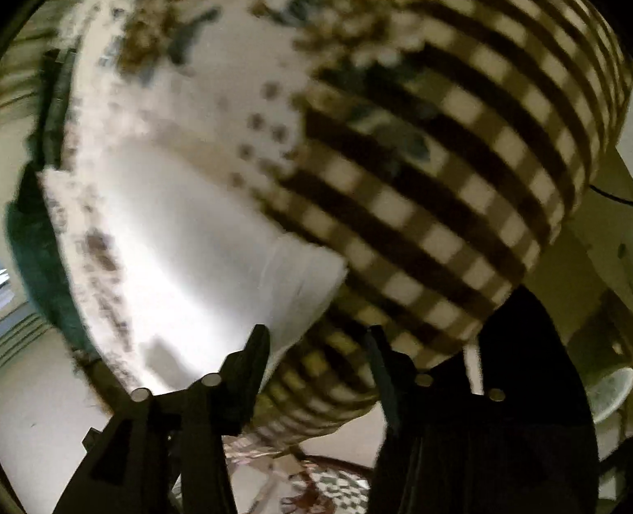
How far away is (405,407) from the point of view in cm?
6.2

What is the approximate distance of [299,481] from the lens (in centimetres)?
104.1

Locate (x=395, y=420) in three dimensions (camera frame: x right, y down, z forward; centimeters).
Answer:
(2.4, 4.8, 6.1)

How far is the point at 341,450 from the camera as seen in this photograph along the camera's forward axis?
3.002ft

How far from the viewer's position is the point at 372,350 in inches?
3.90

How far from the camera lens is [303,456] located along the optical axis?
105.9cm

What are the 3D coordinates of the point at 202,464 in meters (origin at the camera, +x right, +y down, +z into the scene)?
(-0.027, 0.048, 0.039)

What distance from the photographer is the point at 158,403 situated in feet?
0.21

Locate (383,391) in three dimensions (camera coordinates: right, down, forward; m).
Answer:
(0.024, 0.048, 0.078)

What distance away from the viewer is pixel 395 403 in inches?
2.57

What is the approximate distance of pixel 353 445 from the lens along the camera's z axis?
865mm

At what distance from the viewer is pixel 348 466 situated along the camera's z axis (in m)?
0.98
